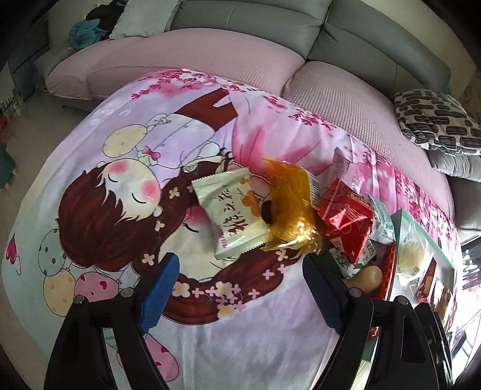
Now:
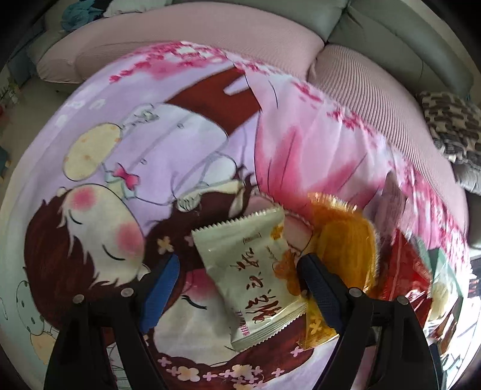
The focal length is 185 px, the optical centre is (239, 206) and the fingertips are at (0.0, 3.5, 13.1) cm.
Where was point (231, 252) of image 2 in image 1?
[215, 191]
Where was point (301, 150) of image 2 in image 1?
[264, 139]
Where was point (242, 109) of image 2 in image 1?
[224, 116]
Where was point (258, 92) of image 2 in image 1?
[237, 105]
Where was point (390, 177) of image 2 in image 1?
[337, 151]
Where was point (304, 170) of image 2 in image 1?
[266, 151]
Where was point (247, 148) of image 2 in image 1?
[227, 138]
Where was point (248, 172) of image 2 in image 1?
[227, 151]
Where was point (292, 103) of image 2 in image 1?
[261, 111]
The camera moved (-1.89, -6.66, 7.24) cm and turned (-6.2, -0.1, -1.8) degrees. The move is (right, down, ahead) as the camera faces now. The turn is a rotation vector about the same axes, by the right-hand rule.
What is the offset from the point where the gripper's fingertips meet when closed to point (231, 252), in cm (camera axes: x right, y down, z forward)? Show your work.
Same point in image 1: (215, 191)
Lens distortion: small
With the camera's turn undone = (215, 191) rotated by (6.2, 0.1, 1.8) degrees = (216, 170)
Shift in y = 170 - 252 = -82 px
Pixels from centre = 170 - 206 = -36 px
Depth = (focal length * move down - pixels from centre * move ahead) / shift = (185 * (-6.66) - (-36) * 7.24) / (-82) = (-1232.1 - (-260.64)) / (-82) = -971.46 / (-82) = 11.8 cm
Right of the camera = (x - centre x) * depth / focal length = (231 - 239) * 11.8 / 185 = -0.5 cm
Down from the camera = (y - centre y) * depth / focal length = (252 - 206) * 11.8 / 185 = 2.9 cm
From the fingertips = (right, down, depth) - fingertips = (-0.5, 2.9, 11.8) - (0.0, 3.5, 13.1) = (-0.5, -0.6, -1.3) cm
Between the fingers? yes
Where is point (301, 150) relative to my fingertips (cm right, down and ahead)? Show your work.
Same point in image 1: (264, 139)
Lens distortion: small
With the camera's turn undone = (264, 139) rotated by (6.2, 0.1, 1.8) degrees = (268, 116)
Shift in y = 116 - 150 = -34 px
Pixels from centre = 116 - 206 = -90 px
Depth = (focal length * move down - pixels from centre * move ahead) / shift = (185 * (-6.66) - (-90) * 7.24) / (-34) = (-1232.1 - (-651.6)) / (-34) = -580.5 / (-34) = 17.1 cm
Right of the camera: about 6.1 cm
Down from the camera: about -5.6 cm
From the fingertips = (right, down, depth) - fingertips = (6.1, -5.6, 17.1) - (0.0, 3.5, 13.1) = (6.1, -9.1, 4.0) cm
Between the fingers? no
